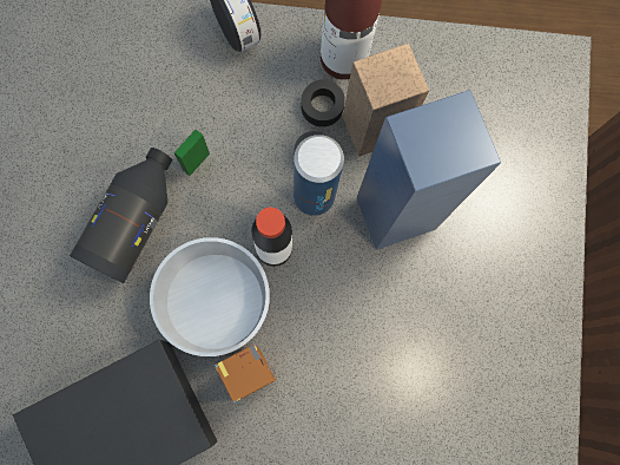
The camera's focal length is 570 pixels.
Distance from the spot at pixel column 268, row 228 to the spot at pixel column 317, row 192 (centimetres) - 8 centimeters
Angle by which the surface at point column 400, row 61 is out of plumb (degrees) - 90 deg
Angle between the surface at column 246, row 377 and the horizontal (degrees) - 0 deg
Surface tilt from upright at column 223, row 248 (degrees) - 9 deg
